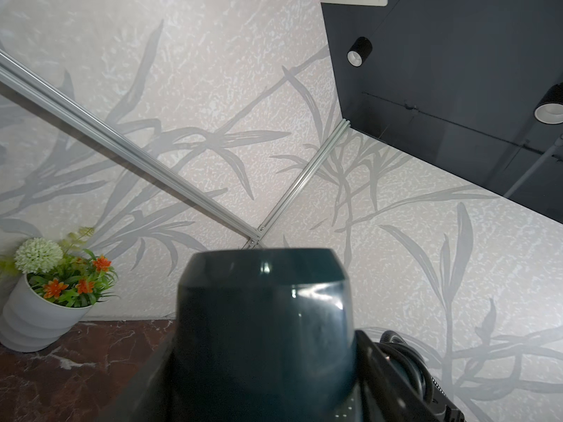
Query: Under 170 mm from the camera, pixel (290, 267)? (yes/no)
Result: Yes
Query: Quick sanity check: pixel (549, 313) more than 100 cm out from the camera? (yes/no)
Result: No
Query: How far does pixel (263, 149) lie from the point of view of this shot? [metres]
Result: It's about 0.737 m away.
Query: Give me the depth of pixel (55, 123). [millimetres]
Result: Somewhere near 368 mm.
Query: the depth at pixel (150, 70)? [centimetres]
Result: Looks like 42.5 cm.
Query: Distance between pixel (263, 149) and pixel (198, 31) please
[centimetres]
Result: Around 33.9 cm, point to point.
